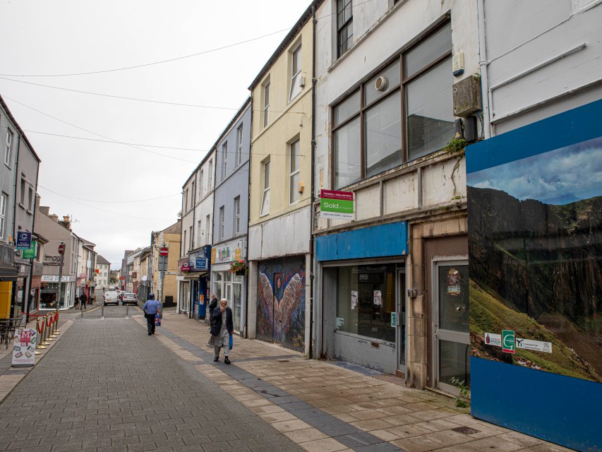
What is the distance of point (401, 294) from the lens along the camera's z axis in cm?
896

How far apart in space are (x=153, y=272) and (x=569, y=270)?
5549 cm

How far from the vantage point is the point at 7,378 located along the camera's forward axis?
882 cm

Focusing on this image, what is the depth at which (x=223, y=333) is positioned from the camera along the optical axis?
11133 mm

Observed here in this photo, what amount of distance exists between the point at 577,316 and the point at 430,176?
11.5ft

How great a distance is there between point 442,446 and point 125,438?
3687 millimetres

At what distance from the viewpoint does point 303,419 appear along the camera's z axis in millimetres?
6129

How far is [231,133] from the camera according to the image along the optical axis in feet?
70.2

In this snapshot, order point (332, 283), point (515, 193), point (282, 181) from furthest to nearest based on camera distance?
point (282, 181), point (332, 283), point (515, 193)

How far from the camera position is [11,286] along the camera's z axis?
2109 cm

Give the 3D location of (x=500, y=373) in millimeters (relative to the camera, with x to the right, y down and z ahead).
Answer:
(2569, 1899, 5744)

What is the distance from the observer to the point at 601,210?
4628 millimetres

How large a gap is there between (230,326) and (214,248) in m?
11.6

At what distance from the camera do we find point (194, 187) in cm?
3009

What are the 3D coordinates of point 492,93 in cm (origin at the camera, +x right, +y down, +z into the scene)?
(269, -186, 626)

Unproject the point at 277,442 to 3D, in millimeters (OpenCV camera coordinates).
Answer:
(-280, 2521, 5197)

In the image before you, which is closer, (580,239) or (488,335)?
(580,239)

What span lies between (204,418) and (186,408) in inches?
24.1

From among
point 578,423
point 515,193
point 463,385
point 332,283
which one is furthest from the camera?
point 332,283

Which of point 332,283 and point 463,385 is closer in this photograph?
point 463,385

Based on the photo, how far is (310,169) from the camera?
12.4 m

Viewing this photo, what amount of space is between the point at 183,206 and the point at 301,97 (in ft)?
76.4

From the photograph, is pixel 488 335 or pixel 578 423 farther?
pixel 488 335
